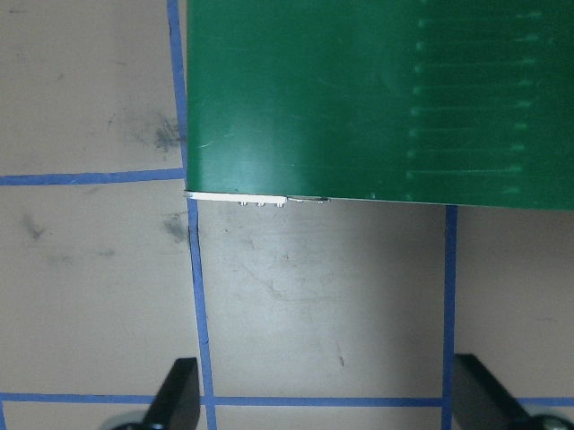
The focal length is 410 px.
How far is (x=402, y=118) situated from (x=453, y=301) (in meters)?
0.193

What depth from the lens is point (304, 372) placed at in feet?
1.377

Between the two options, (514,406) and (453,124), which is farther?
(453,124)

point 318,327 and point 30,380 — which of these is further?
point 30,380

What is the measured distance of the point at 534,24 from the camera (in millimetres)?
287

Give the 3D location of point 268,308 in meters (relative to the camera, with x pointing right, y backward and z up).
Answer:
(-0.022, -0.411, -0.094)

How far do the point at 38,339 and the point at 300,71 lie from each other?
38.9 cm

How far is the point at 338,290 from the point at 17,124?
350 millimetres

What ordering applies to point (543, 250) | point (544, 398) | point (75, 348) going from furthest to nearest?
point (75, 348) > point (544, 398) > point (543, 250)

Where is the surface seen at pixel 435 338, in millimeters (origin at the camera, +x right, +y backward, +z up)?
(140, -401, -120)

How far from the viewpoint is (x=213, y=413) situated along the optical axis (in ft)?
1.433

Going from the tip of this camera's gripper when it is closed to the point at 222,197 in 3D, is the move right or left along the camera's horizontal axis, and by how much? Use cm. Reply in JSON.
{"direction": "left", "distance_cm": 6.4}

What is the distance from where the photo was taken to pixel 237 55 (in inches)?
11.90

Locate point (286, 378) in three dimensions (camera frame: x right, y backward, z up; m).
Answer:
(-0.004, -0.423, -0.168)

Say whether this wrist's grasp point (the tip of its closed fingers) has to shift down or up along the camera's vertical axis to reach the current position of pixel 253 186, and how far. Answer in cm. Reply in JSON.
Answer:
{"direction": "up", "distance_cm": 7.9}

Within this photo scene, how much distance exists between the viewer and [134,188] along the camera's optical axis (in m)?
0.402

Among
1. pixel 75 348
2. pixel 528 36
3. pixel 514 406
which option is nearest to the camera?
pixel 514 406

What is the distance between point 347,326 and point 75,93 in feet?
1.124

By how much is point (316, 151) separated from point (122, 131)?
7.88 inches

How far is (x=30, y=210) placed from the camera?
0.415m

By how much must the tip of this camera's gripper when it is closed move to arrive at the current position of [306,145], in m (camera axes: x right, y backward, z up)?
(0.000, -0.147, 0.110)

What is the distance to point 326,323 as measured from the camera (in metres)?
0.409

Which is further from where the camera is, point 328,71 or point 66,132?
point 66,132

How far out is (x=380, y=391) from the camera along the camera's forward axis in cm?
41.6

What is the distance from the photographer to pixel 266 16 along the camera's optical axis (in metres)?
0.297

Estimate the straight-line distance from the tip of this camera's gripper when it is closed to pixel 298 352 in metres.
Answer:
0.268

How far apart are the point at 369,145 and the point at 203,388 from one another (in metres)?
0.305
